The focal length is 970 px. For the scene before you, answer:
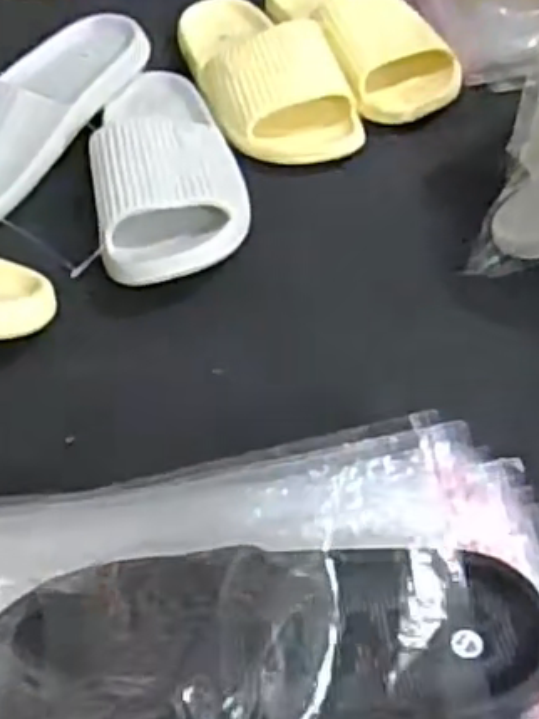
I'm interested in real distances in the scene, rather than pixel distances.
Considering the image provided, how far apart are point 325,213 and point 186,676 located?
0.467m

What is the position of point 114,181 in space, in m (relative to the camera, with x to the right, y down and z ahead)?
(-0.109, -0.125, 0.684)

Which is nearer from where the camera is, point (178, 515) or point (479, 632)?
point (479, 632)

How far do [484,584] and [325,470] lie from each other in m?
0.095

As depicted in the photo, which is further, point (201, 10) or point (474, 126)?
point (201, 10)

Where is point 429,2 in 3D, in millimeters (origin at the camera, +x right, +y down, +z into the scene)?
(145, -322, 882)

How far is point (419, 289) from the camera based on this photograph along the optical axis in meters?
0.745

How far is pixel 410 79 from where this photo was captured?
789 millimetres

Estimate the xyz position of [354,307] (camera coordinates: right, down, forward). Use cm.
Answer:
(6.5, -4.0, 75.1)

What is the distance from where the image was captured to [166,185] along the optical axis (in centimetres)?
68.2

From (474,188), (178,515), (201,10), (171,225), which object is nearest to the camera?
(178,515)

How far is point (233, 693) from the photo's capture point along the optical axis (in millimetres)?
366

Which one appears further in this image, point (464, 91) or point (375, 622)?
point (464, 91)

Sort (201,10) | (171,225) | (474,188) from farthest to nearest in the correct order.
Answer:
(201,10) → (474,188) → (171,225)

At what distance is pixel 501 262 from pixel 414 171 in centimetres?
14.7

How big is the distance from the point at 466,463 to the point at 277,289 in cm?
29.1

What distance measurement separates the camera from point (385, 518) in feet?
1.568

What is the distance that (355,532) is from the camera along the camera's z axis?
18.59 inches

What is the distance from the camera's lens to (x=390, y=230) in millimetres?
762

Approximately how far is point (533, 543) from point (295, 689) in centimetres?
15.4

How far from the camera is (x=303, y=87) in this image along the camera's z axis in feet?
2.544

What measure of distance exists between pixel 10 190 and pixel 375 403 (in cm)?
32.1

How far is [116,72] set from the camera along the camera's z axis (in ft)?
2.614
